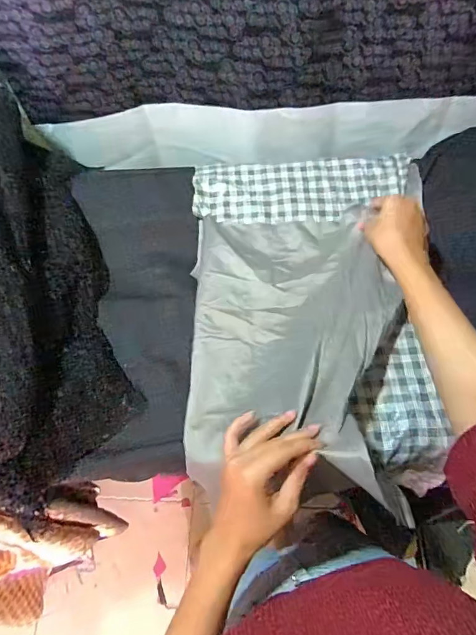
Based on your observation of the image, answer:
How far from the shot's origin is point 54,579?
1.145 meters

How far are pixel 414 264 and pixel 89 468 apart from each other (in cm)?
44.0

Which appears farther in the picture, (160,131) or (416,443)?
(160,131)

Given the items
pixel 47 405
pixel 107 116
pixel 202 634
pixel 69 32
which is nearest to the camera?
pixel 202 634

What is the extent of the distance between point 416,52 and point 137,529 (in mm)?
1337

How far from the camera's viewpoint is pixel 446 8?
0.639 metres

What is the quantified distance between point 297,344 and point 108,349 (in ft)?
0.788

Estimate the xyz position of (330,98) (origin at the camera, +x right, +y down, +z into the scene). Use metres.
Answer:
(0.169, -0.400, 0.765)

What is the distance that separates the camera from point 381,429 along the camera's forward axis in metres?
0.473

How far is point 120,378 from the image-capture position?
51.8 centimetres

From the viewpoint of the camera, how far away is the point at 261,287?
0.560 m

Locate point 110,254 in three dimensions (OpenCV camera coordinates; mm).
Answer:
(-193, -95, 639)

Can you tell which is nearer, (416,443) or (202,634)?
(202,634)

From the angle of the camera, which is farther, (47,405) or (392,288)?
(392,288)

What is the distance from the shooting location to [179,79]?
0.758 m

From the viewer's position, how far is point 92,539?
0.847 m

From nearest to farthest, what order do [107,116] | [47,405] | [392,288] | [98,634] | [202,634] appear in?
[202,634] < [47,405] < [392,288] < [107,116] < [98,634]

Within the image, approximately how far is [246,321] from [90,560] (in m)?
1.028

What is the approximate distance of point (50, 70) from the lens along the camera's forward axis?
704 millimetres

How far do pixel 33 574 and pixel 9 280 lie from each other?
0.832m

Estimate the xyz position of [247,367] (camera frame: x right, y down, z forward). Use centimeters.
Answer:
(1.2, 6.1, 51.1)

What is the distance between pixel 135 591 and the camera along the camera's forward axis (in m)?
1.205

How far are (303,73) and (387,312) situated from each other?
1.552ft
